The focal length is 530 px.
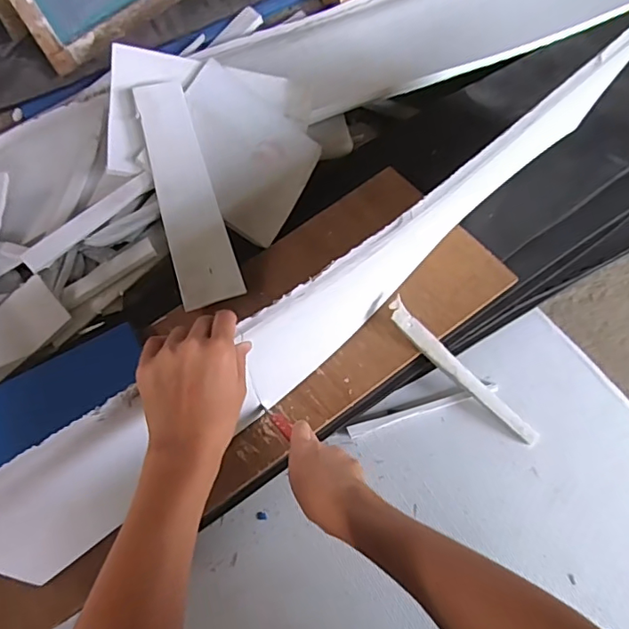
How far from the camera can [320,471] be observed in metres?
0.45

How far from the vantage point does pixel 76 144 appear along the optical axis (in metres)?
0.79

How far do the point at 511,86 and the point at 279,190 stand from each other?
0.41 metres

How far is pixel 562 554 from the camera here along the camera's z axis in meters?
0.59

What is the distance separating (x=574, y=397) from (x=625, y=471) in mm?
99

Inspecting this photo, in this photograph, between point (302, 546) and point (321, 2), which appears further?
point (321, 2)

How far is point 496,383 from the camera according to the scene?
681 mm

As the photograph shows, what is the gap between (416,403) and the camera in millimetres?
660

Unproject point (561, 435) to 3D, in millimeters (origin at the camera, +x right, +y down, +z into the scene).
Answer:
(291, 147, 652)

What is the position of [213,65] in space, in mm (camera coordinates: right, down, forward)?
(-136, -320, 711)

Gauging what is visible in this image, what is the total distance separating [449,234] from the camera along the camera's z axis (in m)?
0.69

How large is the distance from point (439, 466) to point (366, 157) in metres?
0.42

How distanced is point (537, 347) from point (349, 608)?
1.290 ft

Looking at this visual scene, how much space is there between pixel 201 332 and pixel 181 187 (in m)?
0.34

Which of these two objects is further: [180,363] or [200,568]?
[200,568]

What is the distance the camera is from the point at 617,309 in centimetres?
76.7

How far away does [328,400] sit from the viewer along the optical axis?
1.945 ft

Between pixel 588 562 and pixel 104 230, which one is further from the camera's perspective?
pixel 104 230

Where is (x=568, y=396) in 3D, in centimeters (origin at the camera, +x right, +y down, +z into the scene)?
(30.5, 10.3, 67.2)

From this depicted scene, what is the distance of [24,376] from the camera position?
590 millimetres

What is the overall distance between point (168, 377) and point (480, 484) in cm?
42.8

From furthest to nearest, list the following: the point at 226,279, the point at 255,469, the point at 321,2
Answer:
the point at 321,2
the point at 226,279
the point at 255,469

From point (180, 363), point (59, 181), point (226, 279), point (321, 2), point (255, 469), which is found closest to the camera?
point (180, 363)
